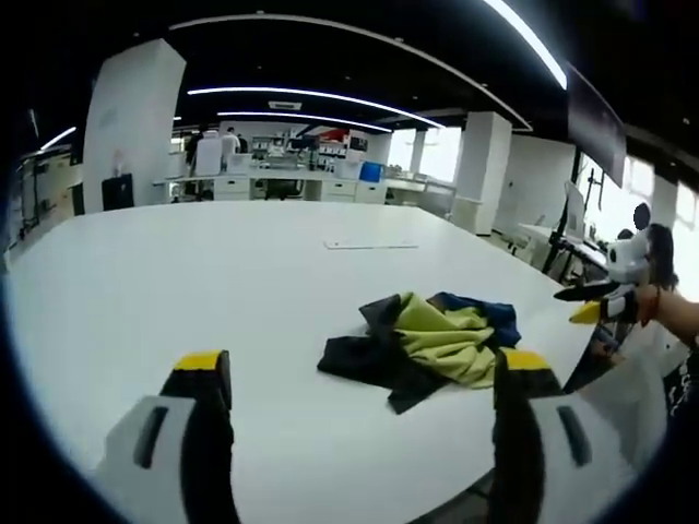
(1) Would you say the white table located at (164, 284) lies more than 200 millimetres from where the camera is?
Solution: yes
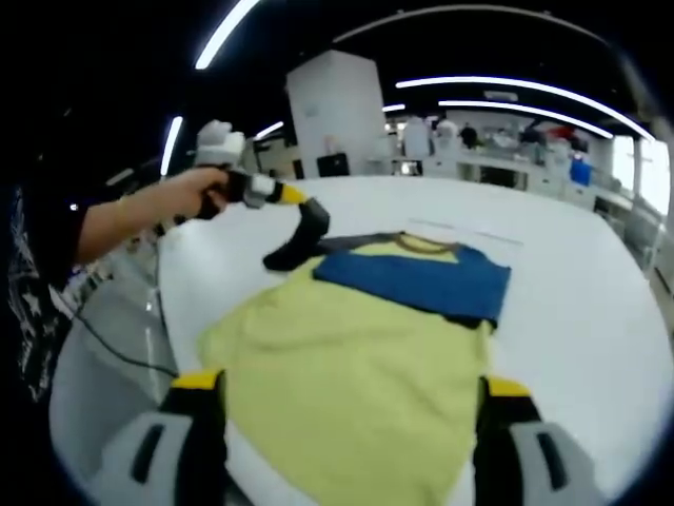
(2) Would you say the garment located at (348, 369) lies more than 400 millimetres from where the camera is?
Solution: no
